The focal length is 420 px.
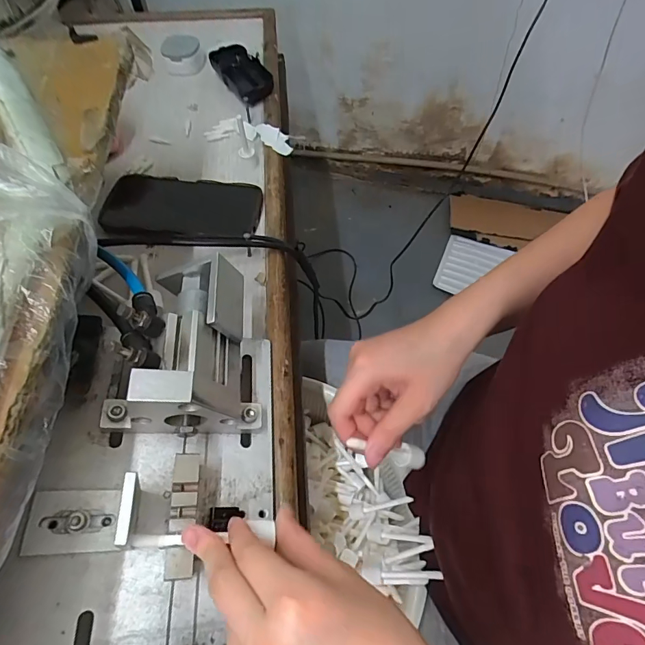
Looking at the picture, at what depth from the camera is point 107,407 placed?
285 mm

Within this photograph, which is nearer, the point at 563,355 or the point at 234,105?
the point at 563,355

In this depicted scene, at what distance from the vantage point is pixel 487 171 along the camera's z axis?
1.495 meters

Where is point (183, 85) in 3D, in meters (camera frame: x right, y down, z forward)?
(-0.198, -0.337, 0.594)

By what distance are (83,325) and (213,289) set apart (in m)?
0.105

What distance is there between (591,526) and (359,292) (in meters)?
1.194

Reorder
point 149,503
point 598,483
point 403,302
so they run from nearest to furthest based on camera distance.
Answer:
1. point 598,483
2. point 149,503
3. point 403,302

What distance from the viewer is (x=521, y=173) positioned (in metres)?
1.434

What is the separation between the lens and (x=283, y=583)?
0.184 meters

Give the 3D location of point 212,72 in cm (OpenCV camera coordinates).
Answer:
(-15.7, -35.9, 59.8)

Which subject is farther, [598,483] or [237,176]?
[237,176]

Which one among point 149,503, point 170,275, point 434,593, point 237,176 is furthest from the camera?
point 237,176

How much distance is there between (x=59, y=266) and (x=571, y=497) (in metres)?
0.295

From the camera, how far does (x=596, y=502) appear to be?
18.7 cm

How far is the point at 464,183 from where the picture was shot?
5.022 ft

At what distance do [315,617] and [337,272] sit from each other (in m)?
1.245

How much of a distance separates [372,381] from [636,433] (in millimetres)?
151

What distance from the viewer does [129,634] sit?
0.796 ft

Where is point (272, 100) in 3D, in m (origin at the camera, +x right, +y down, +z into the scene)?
(-0.068, -0.300, 0.564)

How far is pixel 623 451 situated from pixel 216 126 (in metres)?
0.549

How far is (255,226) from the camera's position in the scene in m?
0.454

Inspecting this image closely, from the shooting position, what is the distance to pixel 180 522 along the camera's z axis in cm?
25.0
